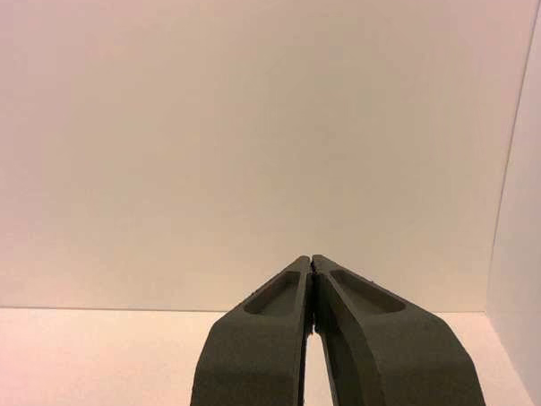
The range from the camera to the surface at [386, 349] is 72 millimetres.
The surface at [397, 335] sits 76 millimetres from the camera.
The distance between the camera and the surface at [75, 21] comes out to 540 millimetres.
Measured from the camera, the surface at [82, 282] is 716 millimetres away.
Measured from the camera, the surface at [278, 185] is 589 millimetres away.
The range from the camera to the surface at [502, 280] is 569 millimetres.
